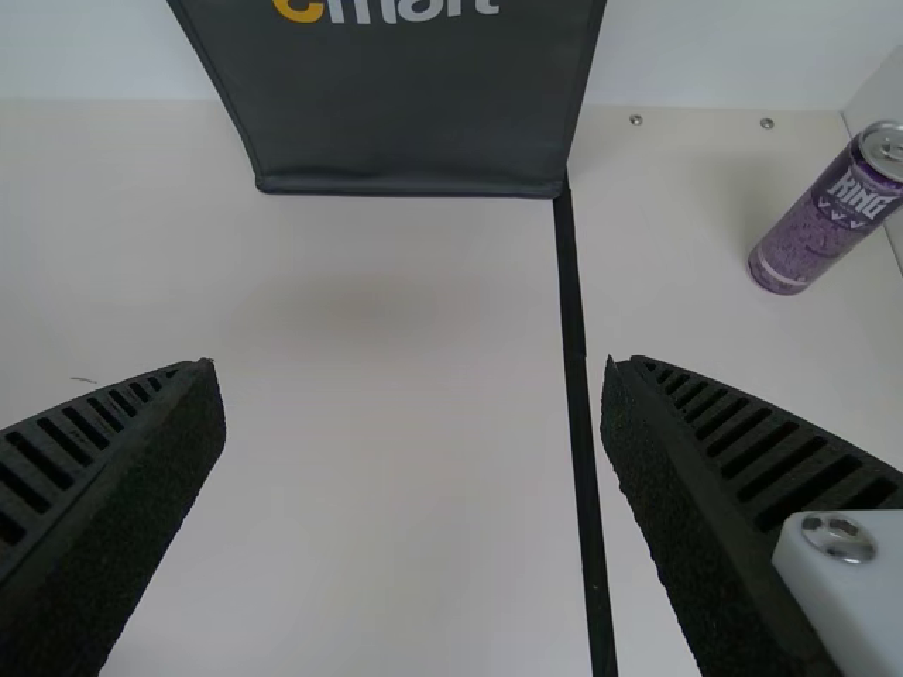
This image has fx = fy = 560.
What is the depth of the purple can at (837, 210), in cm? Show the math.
True size ≈ 5.5 cm
Opposite edges: (811, 186), (866, 236)
Apparent size = √((866 − 811)² + (236 − 186)²) = 74 px
Depth = focal length × true size / apparent size = 560 × 5.5 / 74 = 41.6 cm
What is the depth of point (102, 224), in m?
0.523
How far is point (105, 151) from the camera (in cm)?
56.1
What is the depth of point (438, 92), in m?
0.438
